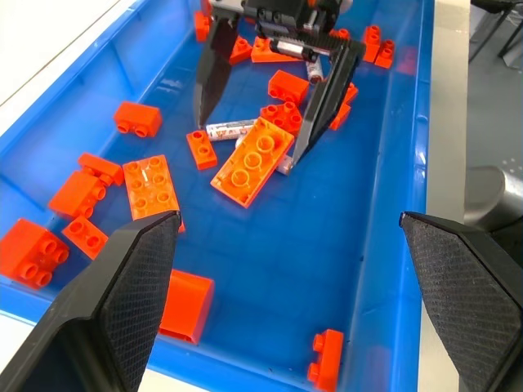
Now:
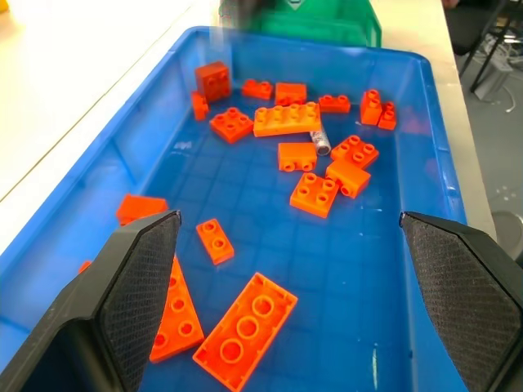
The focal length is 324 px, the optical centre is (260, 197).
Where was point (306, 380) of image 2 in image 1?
[267, 269]
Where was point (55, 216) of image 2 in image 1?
[56, 103]
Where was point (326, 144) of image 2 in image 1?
[319, 73]
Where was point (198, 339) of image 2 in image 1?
hidden
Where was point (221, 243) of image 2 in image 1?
[205, 151]
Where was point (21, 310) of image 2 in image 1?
[25, 181]
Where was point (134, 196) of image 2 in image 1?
[131, 104]
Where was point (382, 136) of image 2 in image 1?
[377, 73]
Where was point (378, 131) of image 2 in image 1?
[374, 68]
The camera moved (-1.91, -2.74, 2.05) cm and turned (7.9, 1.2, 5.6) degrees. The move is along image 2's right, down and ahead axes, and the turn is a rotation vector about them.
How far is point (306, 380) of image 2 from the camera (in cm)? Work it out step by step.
In image 1: (267, 269)
Lens distortion: small
With the camera's turn undone = (267, 269) rotated by (-7.9, -1.2, -5.6) degrees = (270, 317)
Parallax in y = 317 - 380 = -63 px
Pixels from centre = 317 - 197 = 120 px
Depth = (focal length * move down - pixels from centre * move ahead) / parallax = (324 * (-2.74) - 120 * 2.05) / (-63) = (-887.76 - 246) / (-63) = -1133.76 / (-63) = 18.0 cm
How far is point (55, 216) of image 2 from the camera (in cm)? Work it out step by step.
In image 1: (56, 103)
Lens distortion: small
With the camera's turn undone = (56, 103) rotated by (-7.9, -1.2, -5.6) degrees = (46, 169)
Parallax in y = 169 - 216 = -47 px
Pixels from centre = 169 - 197 = -28 px
Depth = (focal length * move down - pixels from centre * move ahead) / parallax = (324 * (-2.74) - (-28) * 2.05) / (-47) = (-887.76 - (-57.4)) / (-47) = -830.36 / (-47) = 17.7 cm
